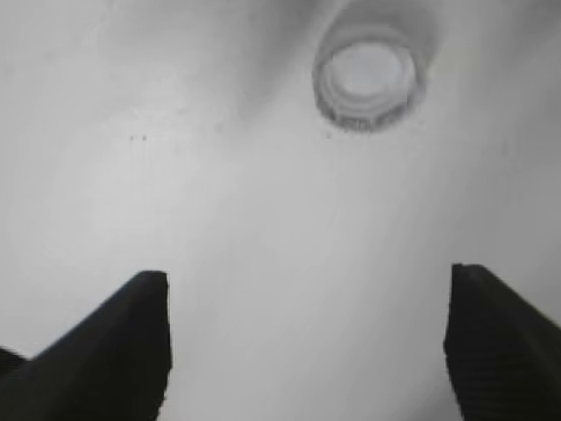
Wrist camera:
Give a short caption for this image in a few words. Open gripper over a pale surface
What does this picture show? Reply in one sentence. A blurry, greyish view from a gripper shows two dark fingers at the bottom corners and a round, translucent-looking object near the top of a pale surface.
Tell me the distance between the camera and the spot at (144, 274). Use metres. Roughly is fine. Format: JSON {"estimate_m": 0.12}
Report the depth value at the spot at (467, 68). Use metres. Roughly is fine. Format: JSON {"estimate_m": 0.16}
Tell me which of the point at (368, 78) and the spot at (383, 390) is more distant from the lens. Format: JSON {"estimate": "spot at (383, 390)"}
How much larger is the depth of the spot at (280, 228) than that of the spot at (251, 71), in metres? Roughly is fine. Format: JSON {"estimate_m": 0.03}
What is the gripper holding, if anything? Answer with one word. Nothing
